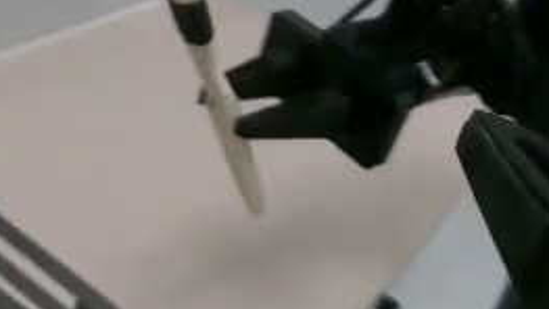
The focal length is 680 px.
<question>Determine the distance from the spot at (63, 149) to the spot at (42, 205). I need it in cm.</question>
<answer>about 10.5 cm</answer>
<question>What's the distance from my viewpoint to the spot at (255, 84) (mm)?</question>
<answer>about 480 mm</answer>
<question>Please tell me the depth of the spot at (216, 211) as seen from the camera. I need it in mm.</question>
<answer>about 726 mm</answer>
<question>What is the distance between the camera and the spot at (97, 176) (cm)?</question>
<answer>about 72.2 cm</answer>
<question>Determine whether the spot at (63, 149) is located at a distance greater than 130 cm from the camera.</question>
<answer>nope</answer>
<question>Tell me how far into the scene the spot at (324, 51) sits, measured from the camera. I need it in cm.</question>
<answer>about 45.9 cm</answer>
